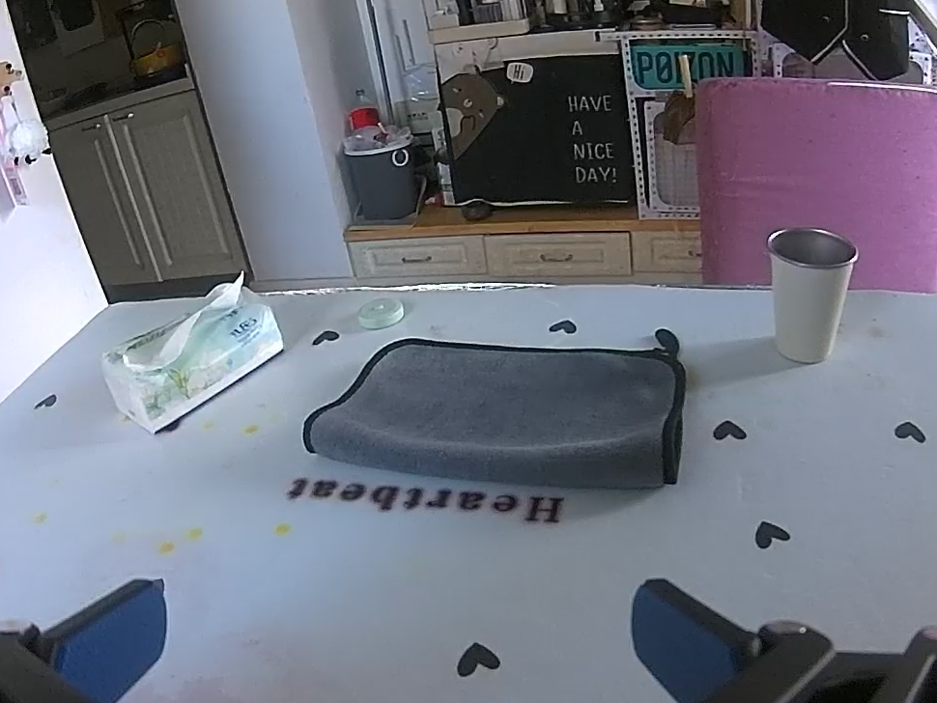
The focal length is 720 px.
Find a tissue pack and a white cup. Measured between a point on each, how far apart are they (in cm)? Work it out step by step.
Tissue pack: at (183, 362), depth: about 69.6 cm
White cup: at (810, 262), depth: about 57.5 cm
Offset in the image plane: about 60.1 cm
Depth offset = 69.6 - 57.5 = 12.1 cm
Straight-line distance = sqrt(offset in the image plane^2 + depth offset^2) = sqrt(60.1^2 + 12.1^2) = 61.3 cm
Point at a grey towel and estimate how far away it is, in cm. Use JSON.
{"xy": [440, 410], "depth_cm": 61.6}
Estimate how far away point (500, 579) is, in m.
0.47
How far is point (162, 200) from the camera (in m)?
2.70
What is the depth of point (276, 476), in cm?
60.5
